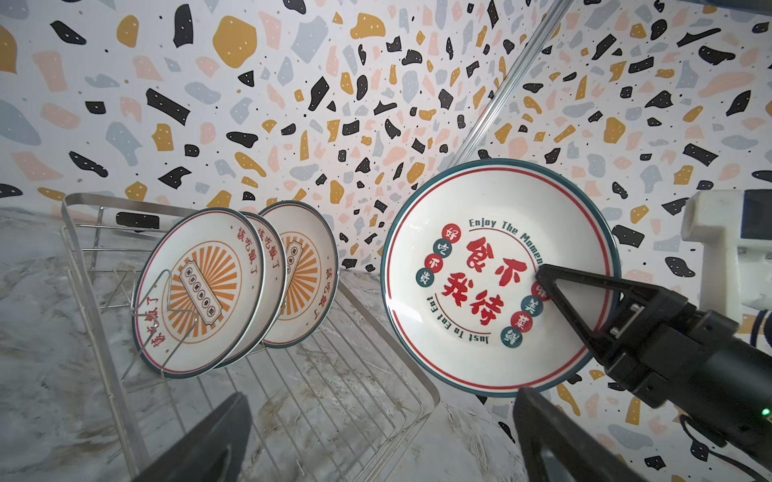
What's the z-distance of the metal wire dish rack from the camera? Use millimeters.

427 mm

